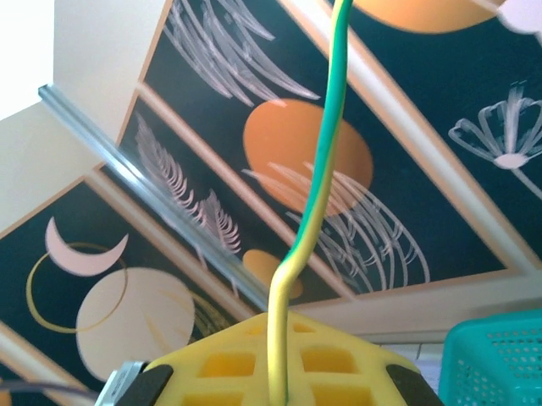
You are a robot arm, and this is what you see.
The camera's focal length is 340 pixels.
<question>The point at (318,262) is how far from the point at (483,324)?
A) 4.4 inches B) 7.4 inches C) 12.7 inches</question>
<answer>C</answer>
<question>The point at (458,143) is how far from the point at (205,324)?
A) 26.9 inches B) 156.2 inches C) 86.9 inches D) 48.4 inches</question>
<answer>A</answer>
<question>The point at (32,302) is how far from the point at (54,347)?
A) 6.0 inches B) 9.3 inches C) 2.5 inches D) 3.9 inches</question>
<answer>D</answer>
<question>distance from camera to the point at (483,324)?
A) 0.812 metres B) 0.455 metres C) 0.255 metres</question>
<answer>B</answer>
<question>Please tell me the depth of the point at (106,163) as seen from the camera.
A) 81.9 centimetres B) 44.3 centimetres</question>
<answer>A</answer>
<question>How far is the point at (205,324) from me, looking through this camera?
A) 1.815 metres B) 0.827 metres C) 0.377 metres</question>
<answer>B</answer>
